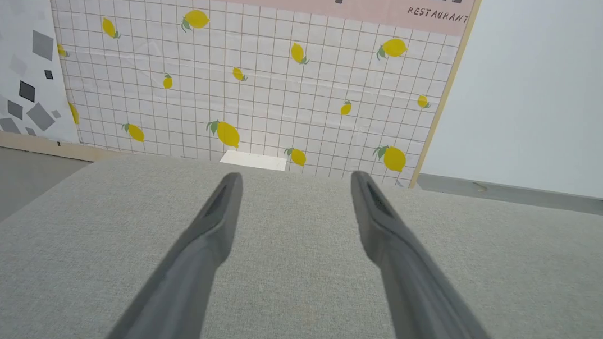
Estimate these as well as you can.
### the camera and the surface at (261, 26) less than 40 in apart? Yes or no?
Yes.

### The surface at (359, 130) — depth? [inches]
37.5 in.

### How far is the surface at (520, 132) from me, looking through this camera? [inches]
44.9 in.

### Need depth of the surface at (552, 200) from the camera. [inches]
50.6 in.

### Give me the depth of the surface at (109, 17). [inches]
31.3 in.

